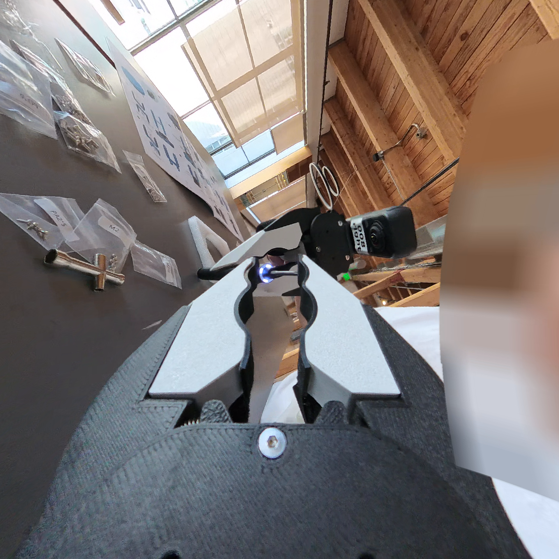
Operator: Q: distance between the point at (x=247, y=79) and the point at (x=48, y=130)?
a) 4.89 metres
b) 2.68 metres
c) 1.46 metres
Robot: a
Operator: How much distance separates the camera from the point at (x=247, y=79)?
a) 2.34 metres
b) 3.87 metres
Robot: b
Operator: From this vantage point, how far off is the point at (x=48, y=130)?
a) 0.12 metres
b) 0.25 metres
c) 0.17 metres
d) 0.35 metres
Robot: c
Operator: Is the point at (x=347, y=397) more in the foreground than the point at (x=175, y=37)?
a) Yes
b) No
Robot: a
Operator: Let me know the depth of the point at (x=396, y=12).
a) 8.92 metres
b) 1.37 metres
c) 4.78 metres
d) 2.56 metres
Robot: d
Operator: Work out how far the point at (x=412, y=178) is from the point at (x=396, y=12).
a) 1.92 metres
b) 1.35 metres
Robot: a
